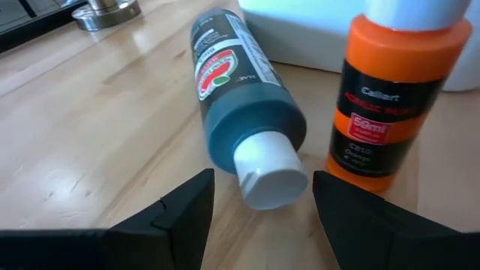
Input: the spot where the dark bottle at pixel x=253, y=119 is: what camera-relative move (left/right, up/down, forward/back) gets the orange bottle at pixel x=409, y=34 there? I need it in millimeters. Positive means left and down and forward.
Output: [43, 22, 32]
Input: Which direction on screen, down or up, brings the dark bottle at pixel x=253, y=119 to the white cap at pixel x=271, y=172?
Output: down
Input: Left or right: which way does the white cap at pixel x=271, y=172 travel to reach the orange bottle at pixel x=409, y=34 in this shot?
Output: right
